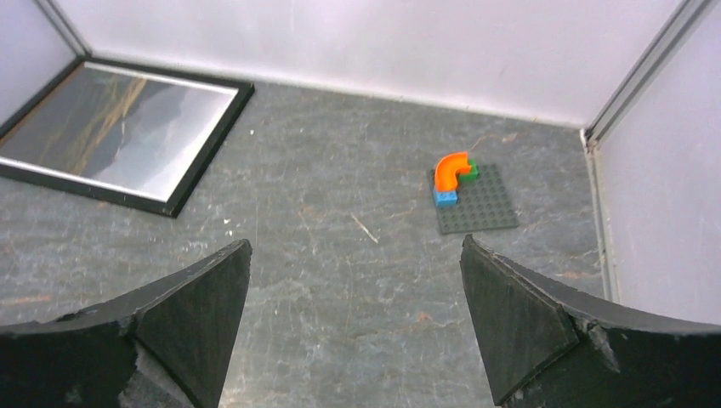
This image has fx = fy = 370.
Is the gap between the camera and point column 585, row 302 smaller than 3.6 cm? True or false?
false

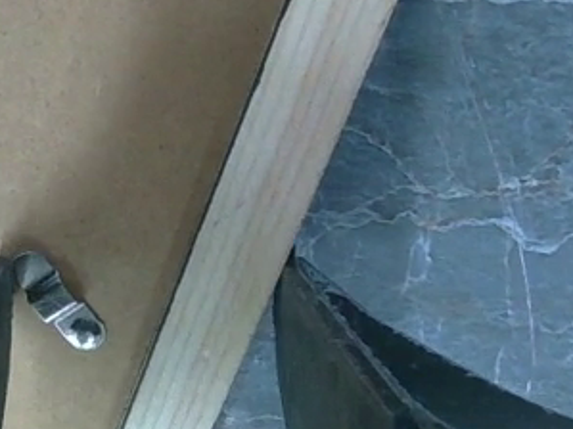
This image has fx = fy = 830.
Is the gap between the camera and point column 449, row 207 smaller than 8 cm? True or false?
false

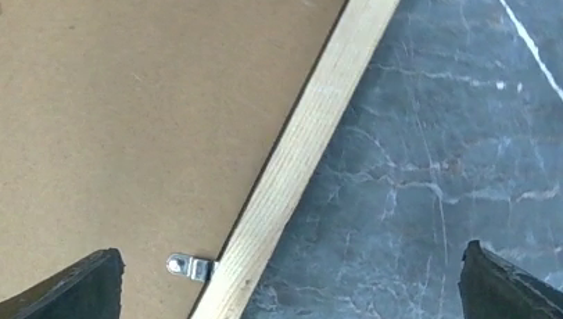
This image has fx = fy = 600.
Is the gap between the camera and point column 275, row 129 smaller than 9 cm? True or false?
false

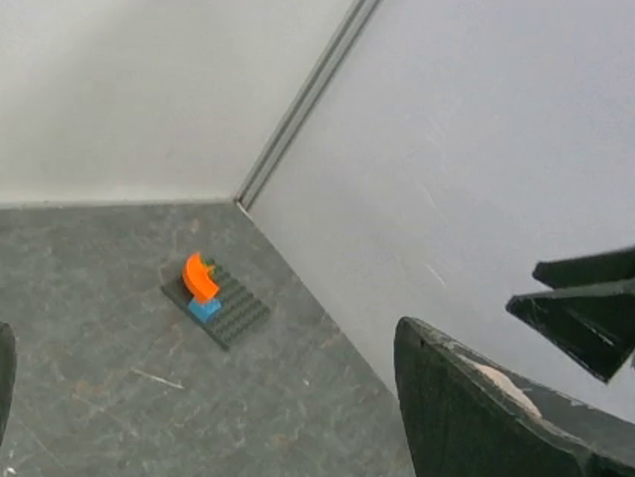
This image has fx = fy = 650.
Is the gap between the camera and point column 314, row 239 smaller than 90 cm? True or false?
false

